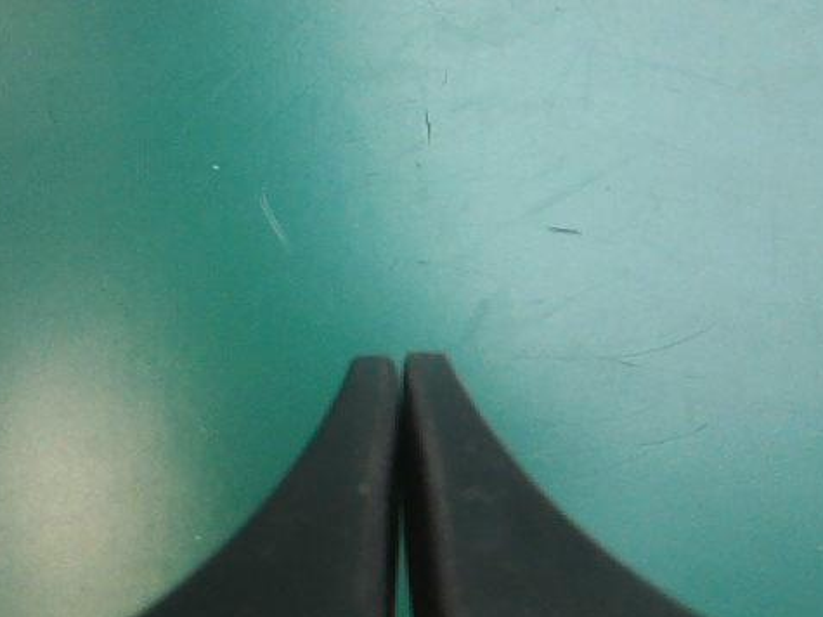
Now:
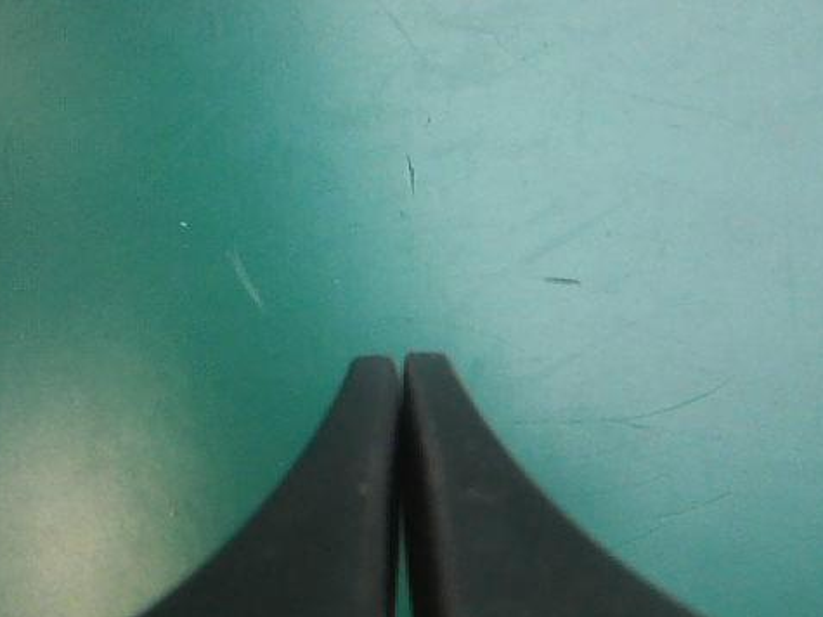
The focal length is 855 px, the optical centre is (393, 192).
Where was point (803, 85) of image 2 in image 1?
[797, 55]
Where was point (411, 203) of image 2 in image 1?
[427, 155]
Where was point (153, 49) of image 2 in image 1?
[188, 1]
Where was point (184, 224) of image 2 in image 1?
[216, 167]
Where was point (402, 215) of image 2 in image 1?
[419, 166]
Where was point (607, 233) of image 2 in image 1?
[608, 187]
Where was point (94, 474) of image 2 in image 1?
[132, 392]
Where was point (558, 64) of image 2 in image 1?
[569, 28]
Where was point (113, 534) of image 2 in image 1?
[149, 446]
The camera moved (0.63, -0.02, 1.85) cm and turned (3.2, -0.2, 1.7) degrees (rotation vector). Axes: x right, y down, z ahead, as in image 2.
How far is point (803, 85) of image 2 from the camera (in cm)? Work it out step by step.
Same point in image 1: (797, 55)
Lens distortion: small
Without the rotation = (797, 55) rotated by (-3.2, 0.2, -1.7) degrees = (794, 92)
Shift in x = 794 - 803 = -9 px, too small to triangulate
Depth by eye ≈ 24.5 cm
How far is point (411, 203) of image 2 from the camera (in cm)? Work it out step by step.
Same point in image 1: (427, 155)
Lens distortion: small
Without the rotation = (427, 155) rotated by (-3.2, 0.2, -1.7) degrees = (430, 202)
Shift in x = 430 - 411 = 19 px
Pixels from centre = 430 - 393 = 37 px
Depth = (focal length × move right - pixels from centre × move ahead) / shift = (855 × 0.63 - 37 × 1.85) / 19 = (538.65 - 68.45) / 19 = 470.2 / 19 = 24.7 cm
